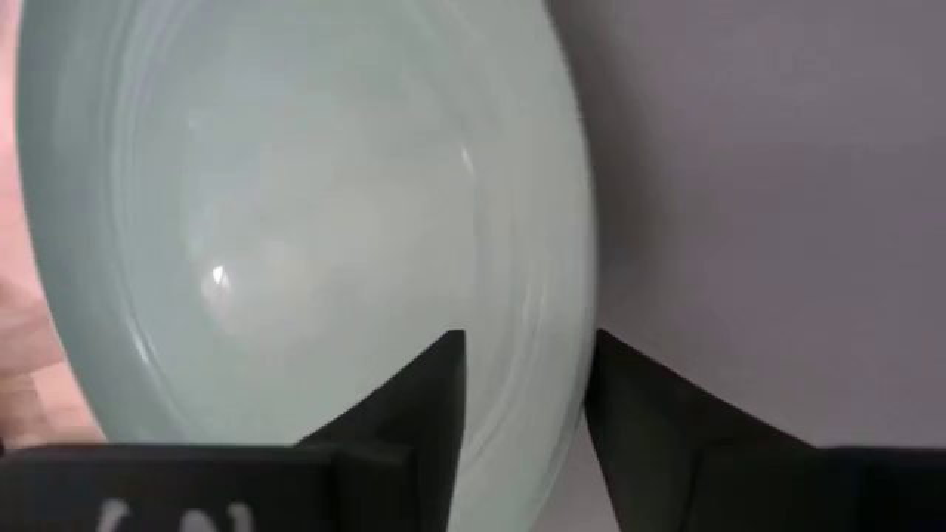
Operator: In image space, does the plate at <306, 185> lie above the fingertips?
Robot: Yes.
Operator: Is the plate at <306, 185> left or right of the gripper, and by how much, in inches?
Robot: Roughly 2.7 inches left.
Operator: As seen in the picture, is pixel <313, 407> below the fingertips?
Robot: Yes.
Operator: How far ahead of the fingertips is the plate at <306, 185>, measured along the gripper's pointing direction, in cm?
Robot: Still 6.4 centimeters.
